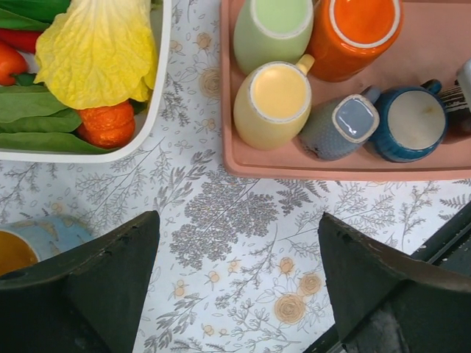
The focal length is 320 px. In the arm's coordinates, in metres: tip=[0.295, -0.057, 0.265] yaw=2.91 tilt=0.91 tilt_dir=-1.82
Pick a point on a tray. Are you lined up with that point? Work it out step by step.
Tray: at (444, 25)
Spot straight below the gripper: (234, 201)
Gap right in the picture ≈ 0.263 m
Gap up in the picture ≈ 0.223 m
Picture right, in the arm's axes = (cos(yaw), sin(yaw)) = (cos(2.91), sin(2.91)) = (-0.973, 0.230)
Picture up, in the arm's axes = (-sin(yaw), cos(yaw)) = (-0.230, -0.973)
Move = gap right × picture right + gap up × picture up = 0.263 × (-0.973, 0.230) + 0.223 × (-0.230, -0.973) = (-0.307, -0.156) m
New position = tip + move = (0.295, -0.057) + (-0.307, -0.156) = (-0.012, -0.213) m
Distance to move = √((-0.307)² + (-0.156)²) = 0.344 m
Lined up (within 0.02 m)? 0.344 ≥ 0.02, so no
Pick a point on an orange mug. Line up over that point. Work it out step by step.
Orange mug: at (358, 25)
Spot straight below the gripper: (234, 201)
Gap right in the picture ≈ 0.118 m
Gap up in the picture ≈ 0.176 m
Picture right, in the arm's axes = (cos(yaw), sin(yaw)) = (cos(2.91), sin(2.91)) = (-0.973, 0.230)
Picture up, in the arm's axes = (-sin(yaw), cos(yaw)) = (-0.230, -0.973)
Move = gap right × picture right + gap up × picture up = 0.118 × (-0.973, 0.230) + 0.176 × (-0.230, -0.973) = (-0.155, -0.144) m
New position = tip + move = (0.295, -0.057) + (-0.155, -0.144) = (0.140, -0.201) m
Distance to move = √((-0.155)² + (-0.144)²) = 0.212 m
Lined up before moving (within 0.02 m)? 0.212 ≥ 0.02, so no
